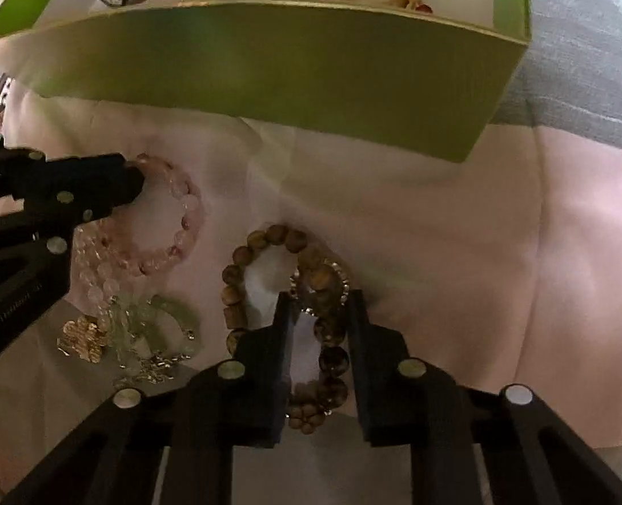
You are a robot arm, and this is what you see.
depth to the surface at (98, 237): 15.0 centimeters
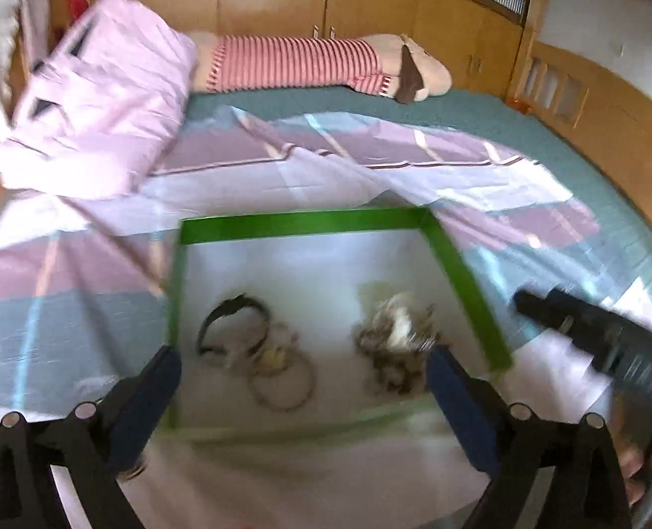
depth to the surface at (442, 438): 23.6 centimeters
